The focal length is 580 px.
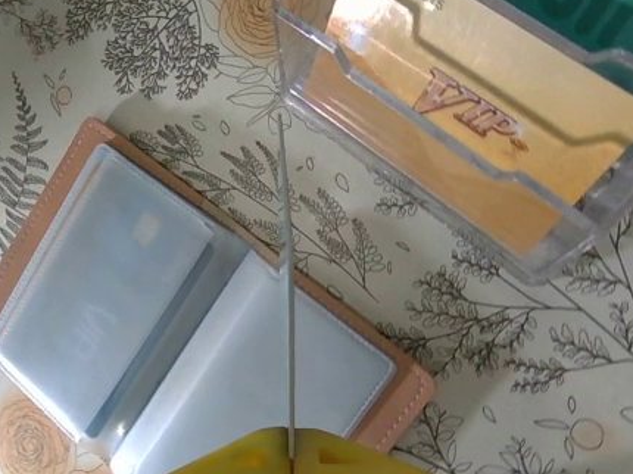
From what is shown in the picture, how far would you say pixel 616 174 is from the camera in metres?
0.147

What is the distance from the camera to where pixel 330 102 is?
0.190 m

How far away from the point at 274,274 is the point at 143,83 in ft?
0.300

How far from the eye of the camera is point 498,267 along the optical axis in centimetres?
18.1

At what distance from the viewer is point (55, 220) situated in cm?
21.3

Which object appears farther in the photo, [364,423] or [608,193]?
[364,423]

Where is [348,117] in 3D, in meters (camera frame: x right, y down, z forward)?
(0.010, -0.039, 0.189)

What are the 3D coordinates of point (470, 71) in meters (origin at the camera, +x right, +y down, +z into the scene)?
(0.040, -0.043, 0.151)

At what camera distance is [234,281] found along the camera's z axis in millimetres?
192

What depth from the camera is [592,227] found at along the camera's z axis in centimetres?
15.2

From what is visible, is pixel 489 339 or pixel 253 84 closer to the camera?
pixel 489 339

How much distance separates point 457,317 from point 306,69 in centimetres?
9.2

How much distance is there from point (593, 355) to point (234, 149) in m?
0.133

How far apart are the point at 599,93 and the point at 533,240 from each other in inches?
1.88

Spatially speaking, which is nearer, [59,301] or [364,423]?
[364,423]

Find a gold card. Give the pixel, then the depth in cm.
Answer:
(479, 130), 15.9 cm

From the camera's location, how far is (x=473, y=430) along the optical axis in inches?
7.17

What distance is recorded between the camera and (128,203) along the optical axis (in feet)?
0.665
